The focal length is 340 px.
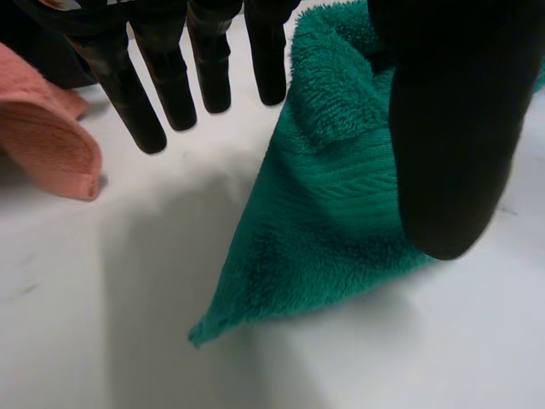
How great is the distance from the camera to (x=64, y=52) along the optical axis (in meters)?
0.261

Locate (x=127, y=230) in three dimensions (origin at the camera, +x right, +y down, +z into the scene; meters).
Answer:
(-0.088, 0.014, 0.201)

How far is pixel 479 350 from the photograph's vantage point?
15.3 cm

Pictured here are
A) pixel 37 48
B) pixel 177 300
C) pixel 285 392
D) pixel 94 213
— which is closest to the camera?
pixel 285 392

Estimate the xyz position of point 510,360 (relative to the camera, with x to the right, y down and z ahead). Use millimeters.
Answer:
(107, 69, 150)

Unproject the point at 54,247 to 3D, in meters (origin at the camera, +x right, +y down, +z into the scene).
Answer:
(-0.127, 0.023, 0.193)

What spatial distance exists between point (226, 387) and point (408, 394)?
0.078 meters

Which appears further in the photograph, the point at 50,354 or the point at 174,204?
the point at 174,204

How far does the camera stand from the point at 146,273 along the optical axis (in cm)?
18.3

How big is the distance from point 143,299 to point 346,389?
108 millimetres

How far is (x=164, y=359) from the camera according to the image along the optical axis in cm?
15.4

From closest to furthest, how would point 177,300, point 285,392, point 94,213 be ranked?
point 285,392 → point 177,300 → point 94,213

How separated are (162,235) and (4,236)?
93 millimetres

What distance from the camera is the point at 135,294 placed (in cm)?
17.5

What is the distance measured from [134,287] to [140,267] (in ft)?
0.041

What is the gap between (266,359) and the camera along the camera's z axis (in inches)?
6.01

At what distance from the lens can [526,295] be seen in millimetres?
170

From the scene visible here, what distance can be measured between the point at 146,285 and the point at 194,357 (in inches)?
1.90

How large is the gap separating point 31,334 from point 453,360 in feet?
0.655

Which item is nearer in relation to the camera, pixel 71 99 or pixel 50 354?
pixel 50 354

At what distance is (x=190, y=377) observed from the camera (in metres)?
0.149

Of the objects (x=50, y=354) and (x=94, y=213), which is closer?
(x=50, y=354)

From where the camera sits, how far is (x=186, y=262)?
188 millimetres
